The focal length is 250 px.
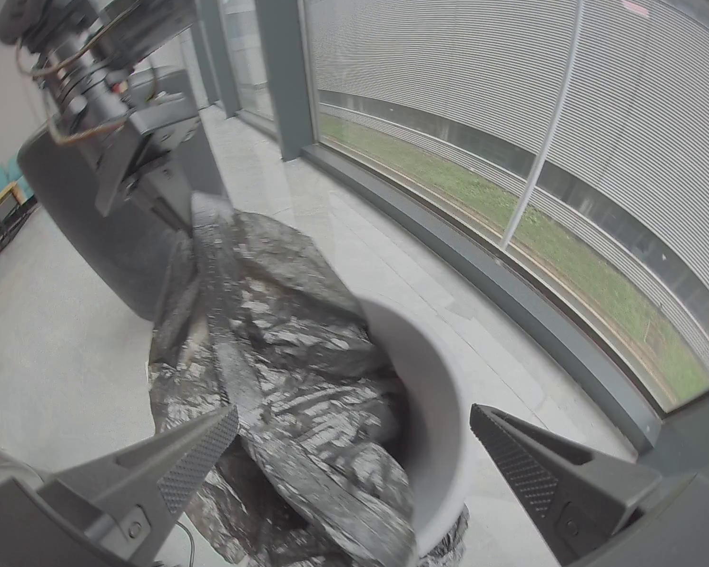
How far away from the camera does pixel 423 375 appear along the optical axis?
0.197 m

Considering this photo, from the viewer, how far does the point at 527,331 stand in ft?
1.404

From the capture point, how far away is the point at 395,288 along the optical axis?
518 millimetres

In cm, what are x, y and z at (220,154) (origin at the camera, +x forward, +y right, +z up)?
(112.5, -71.4, 68.8)

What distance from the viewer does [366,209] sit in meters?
0.700

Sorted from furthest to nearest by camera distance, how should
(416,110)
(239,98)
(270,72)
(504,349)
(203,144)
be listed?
(239,98) → (270,72) → (416,110) → (504,349) → (203,144)

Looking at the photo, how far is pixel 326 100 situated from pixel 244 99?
4.213ft

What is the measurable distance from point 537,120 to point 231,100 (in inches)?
86.35

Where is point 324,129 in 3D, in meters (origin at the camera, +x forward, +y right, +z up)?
(0.875, -0.117, 0.608)

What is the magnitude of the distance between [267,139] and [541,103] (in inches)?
49.88

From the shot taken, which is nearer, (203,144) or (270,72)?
(203,144)

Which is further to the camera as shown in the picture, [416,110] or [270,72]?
[270,72]

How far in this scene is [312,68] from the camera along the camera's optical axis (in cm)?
71.5

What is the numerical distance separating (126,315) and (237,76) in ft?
6.318

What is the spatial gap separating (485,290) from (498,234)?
0.427 feet

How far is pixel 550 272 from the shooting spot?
16.63 inches

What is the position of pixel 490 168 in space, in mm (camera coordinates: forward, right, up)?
(440, 279, 235)

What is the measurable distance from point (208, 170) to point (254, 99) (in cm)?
155.9

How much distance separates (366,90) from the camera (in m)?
0.600

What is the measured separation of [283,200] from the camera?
75.8 centimetres

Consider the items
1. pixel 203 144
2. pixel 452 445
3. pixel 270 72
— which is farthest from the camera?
pixel 270 72

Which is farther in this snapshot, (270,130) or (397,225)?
(270,130)

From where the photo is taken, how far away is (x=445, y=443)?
0.158 m
